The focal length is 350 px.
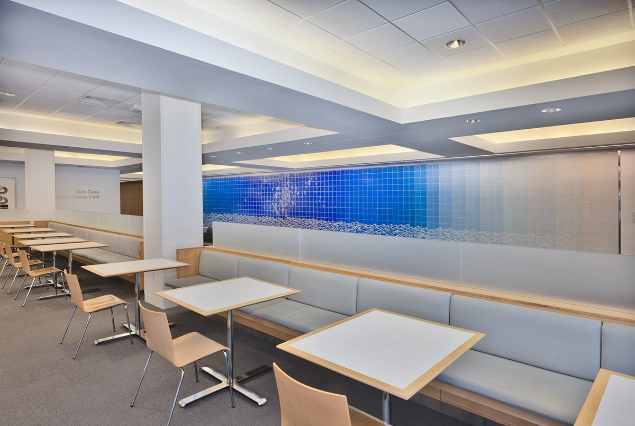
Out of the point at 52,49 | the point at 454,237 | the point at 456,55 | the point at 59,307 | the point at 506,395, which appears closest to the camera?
the point at 506,395

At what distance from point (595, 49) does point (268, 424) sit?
13.4 ft

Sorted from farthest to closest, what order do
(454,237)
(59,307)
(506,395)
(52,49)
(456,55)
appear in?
(454,237) > (59,307) > (456,55) > (52,49) > (506,395)

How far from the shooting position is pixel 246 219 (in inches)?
424

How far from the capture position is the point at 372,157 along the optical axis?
7.23 m

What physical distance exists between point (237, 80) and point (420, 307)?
2.29 metres

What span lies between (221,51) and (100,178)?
10259 millimetres

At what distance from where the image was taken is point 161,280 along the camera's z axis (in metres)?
4.50

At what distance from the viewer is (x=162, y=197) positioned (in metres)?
4.42

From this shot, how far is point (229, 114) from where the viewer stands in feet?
19.2

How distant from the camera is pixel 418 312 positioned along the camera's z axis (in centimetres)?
263

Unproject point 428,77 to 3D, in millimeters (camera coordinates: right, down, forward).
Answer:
(1284, -1572, 4039)

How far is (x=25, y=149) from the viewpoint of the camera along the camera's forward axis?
835 cm

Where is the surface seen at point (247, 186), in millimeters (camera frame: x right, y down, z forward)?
(-2171, -817, 10883)

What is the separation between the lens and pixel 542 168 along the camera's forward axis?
5844 mm

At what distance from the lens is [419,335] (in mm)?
1972

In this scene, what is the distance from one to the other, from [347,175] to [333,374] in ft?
19.5

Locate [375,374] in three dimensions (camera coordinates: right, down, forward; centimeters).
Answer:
(25, 70, 150)

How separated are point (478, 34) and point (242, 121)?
14.4ft

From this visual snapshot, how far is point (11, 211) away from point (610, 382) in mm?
11711

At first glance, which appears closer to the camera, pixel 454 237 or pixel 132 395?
pixel 132 395

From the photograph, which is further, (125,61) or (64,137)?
(64,137)

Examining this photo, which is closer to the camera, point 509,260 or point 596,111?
point 509,260
